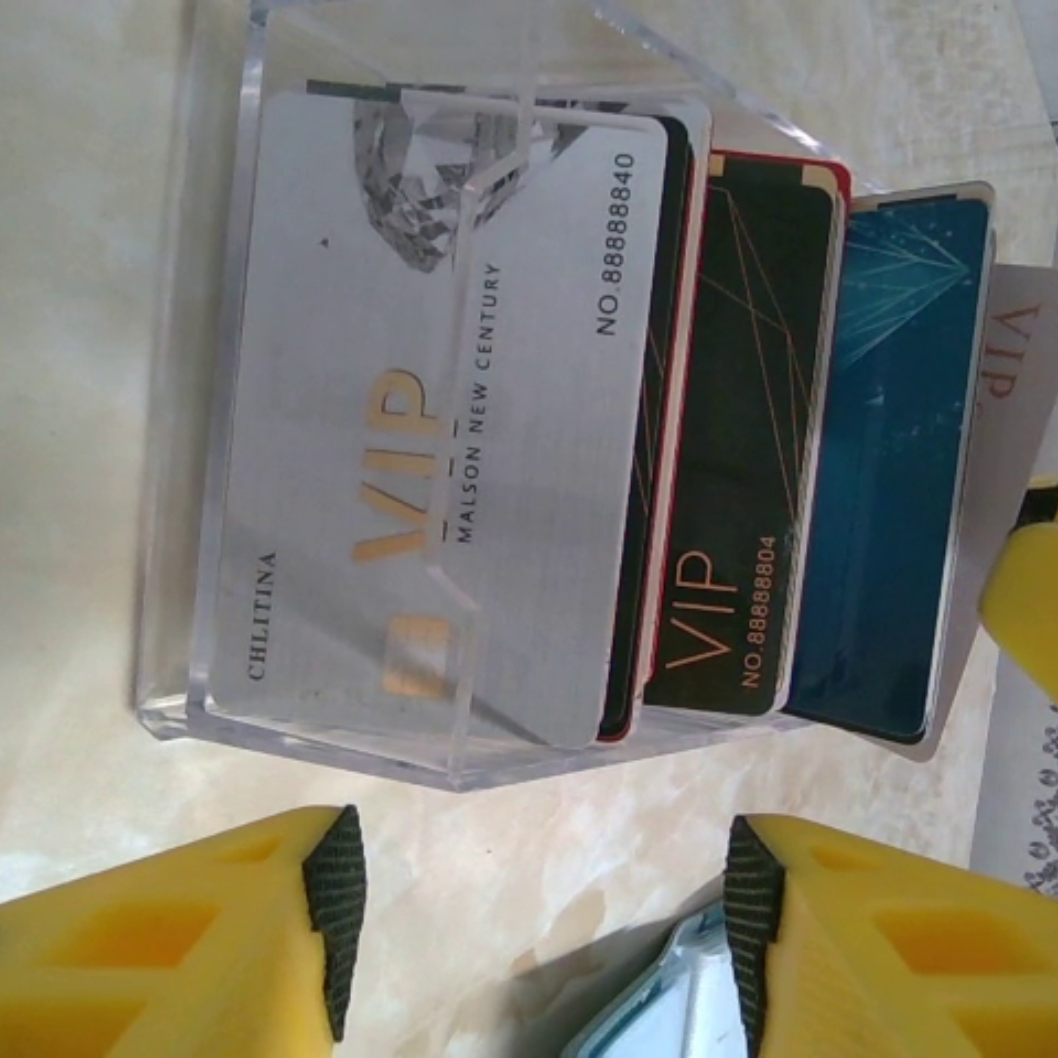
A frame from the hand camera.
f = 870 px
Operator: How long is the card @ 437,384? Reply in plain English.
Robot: 9 cm.
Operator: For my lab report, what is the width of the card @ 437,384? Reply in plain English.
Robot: Looks like 6 cm.
